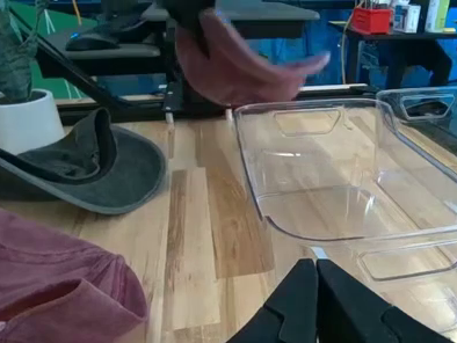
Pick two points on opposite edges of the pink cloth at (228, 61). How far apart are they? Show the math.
Real span ~ 16.5 cm
Edge pixels: (175, 41), (298, 88)
Span in the image = sqrt((298 - 175)**2 + (88 - 41)**2) = 132 px
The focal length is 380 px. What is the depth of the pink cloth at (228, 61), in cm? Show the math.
Distance from the camera = focal length * real span / span in the image = 380 * 16.5 / 132 = 47.5 cm
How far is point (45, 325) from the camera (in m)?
0.229
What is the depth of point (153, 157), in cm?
48.3
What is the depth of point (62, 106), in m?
0.709
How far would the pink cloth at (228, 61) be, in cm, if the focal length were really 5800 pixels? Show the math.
Distance from the camera = focal length * real span / span in the image = 5800 * 16.5 / 132 = 725.0 cm
